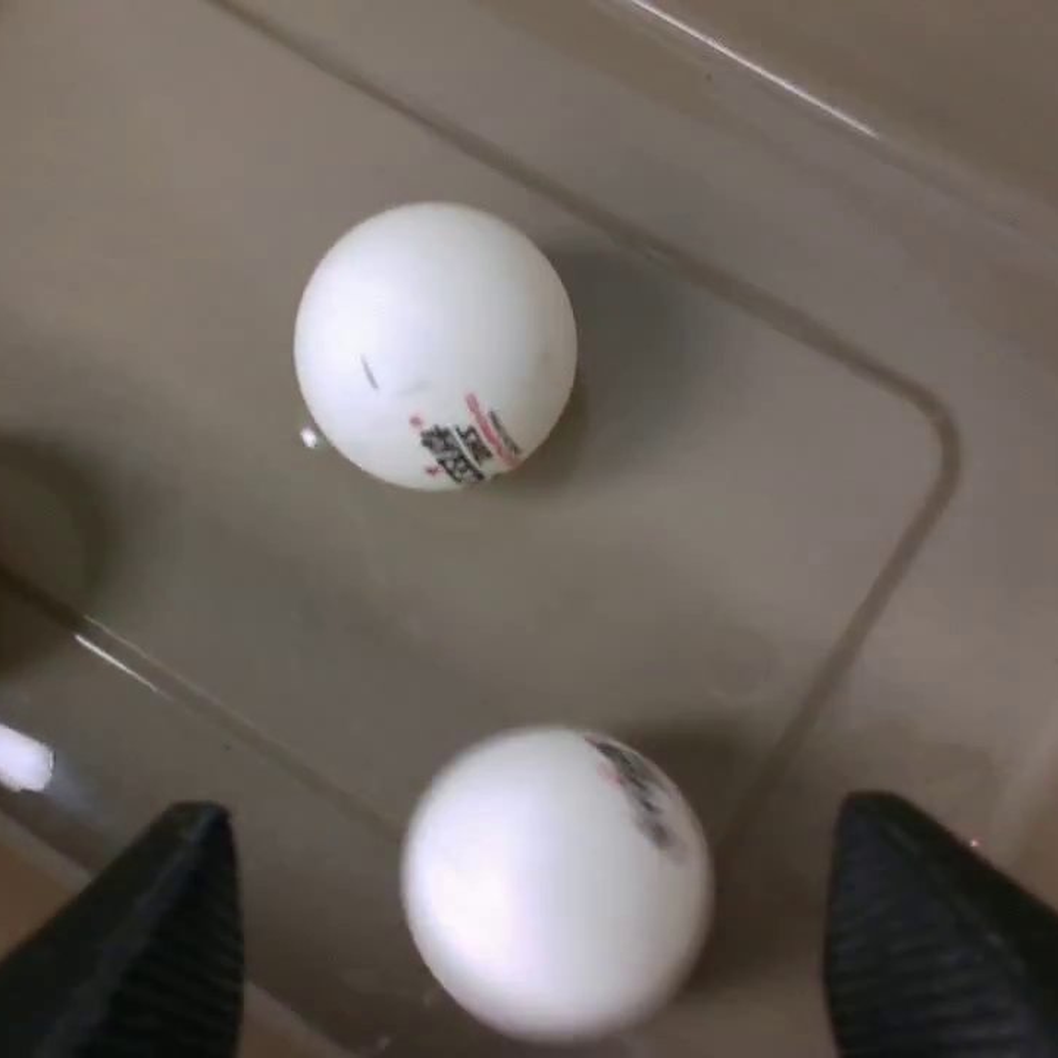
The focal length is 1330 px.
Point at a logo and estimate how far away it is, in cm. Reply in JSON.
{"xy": [456, 451], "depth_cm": 18.1}
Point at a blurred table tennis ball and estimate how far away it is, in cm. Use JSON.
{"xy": [556, 882], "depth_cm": 15.5}
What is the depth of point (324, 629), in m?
0.20
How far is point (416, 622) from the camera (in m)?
0.20
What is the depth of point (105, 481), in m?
0.21
